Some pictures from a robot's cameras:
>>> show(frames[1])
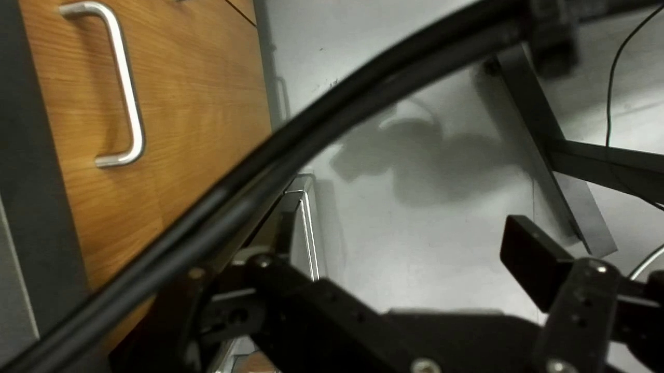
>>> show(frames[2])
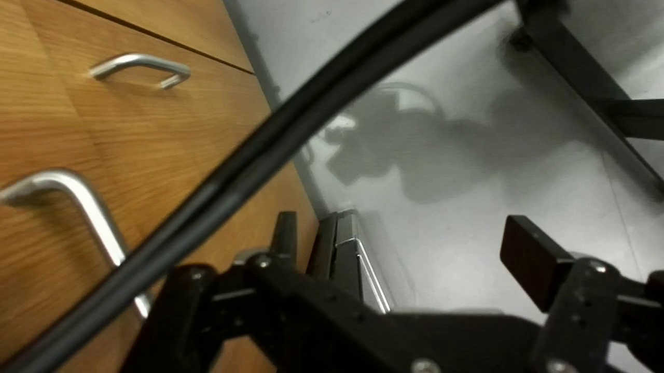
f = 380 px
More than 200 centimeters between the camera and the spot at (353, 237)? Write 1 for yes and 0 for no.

0

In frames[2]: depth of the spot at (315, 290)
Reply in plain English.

Roughly 9.5 centimeters from the viewpoint.

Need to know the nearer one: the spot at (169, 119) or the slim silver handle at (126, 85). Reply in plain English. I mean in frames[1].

It looks like the slim silver handle at (126, 85) is nearer.

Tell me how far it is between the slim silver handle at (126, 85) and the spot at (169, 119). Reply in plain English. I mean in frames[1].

Around 15.2 centimeters.

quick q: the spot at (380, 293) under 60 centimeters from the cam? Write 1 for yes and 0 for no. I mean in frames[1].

0

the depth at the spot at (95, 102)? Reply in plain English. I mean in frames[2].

Somewhere near 24.4 centimeters.

